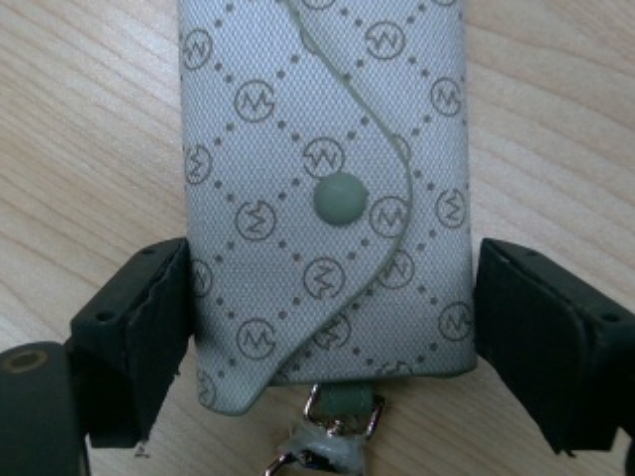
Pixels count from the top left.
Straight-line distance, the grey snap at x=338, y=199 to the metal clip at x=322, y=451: 6.1 centimeters.
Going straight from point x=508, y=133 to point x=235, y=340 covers 8.5 centimeters.
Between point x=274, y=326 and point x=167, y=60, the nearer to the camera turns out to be point x=274, y=326.
